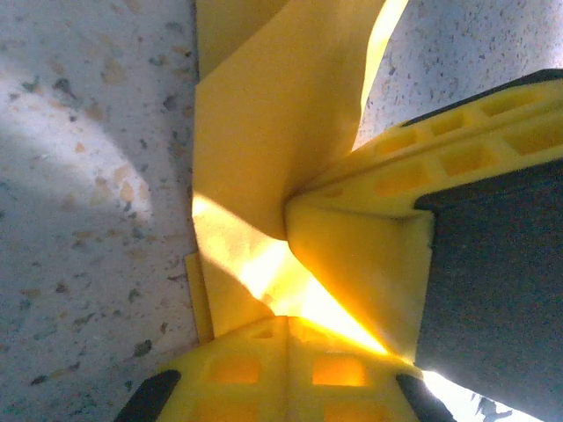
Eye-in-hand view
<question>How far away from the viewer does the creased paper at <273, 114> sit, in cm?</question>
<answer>7.2 centimeters</answer>
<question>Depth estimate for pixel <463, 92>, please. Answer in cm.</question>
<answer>13.5 centimeters</answer>
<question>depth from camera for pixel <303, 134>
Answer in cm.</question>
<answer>7.9 centimeters</answer>
